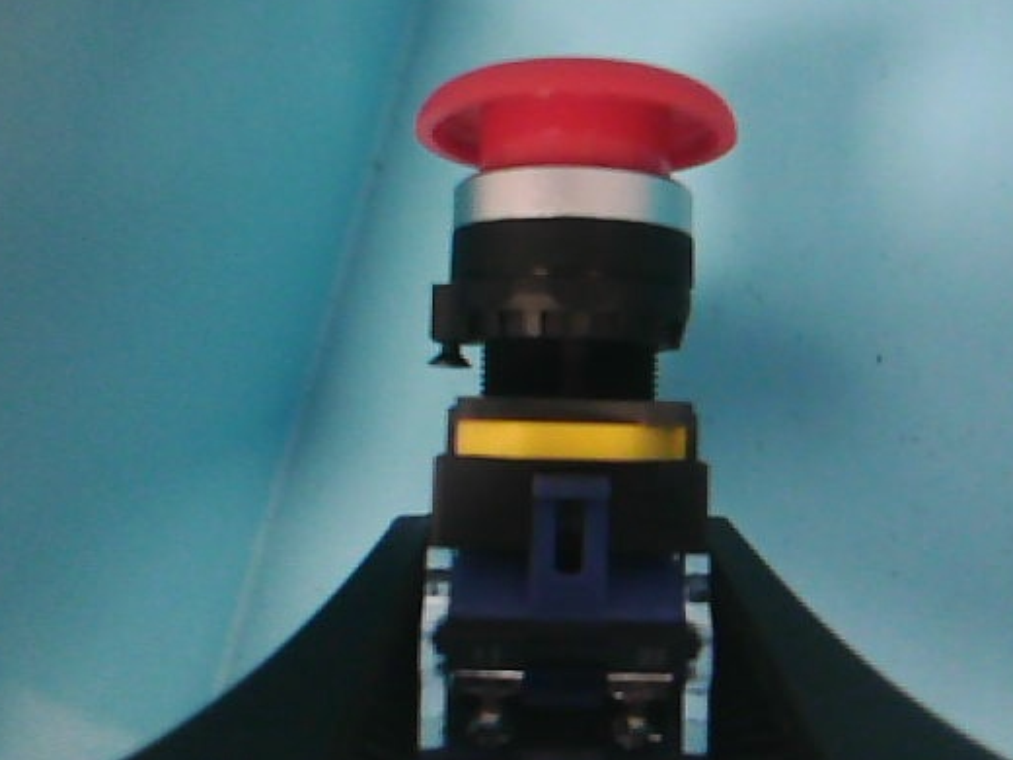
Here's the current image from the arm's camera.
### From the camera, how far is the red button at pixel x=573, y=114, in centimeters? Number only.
11.0

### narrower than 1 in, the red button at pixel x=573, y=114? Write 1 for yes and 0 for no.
1

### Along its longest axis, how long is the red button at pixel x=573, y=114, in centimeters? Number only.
3.7

